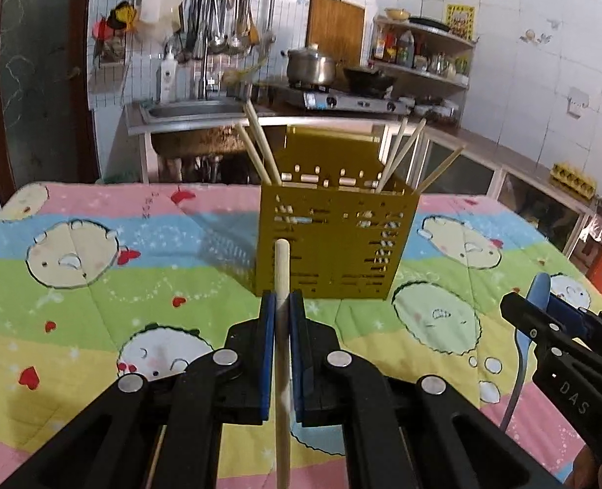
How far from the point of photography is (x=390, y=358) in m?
0.27

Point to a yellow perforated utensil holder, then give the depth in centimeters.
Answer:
(335,241), 29.0 centimeters

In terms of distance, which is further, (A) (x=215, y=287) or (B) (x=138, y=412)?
(A) (x=215, y=287)

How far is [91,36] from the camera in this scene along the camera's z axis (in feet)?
2.96

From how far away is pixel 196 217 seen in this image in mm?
413

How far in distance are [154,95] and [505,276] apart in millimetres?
1565

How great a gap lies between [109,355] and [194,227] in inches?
8.58

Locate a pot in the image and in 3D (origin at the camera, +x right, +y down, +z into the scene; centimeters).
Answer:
(310, 67), at (5.4, -81.7, 123.6)

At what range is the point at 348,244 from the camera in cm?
29.4

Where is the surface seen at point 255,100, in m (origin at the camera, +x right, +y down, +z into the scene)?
(-0.223, -0.728, 1.406)

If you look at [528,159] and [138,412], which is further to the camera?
[528,159]

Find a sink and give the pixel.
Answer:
[193, 110]

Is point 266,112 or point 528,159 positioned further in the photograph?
point 528,159

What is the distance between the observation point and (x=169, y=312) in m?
0.28

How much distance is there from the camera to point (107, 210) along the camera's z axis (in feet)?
1.30

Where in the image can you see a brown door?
(35, 59)

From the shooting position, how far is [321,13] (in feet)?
4.67

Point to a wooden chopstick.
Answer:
(282,354)

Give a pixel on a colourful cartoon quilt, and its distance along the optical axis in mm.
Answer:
[60,305], 240 mm

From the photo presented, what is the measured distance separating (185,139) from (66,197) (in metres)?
0.70

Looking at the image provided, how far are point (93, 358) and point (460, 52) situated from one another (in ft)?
7.95

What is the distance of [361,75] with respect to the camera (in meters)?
1.43

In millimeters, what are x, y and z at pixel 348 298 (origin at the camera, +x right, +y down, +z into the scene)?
(53, 60, 332)
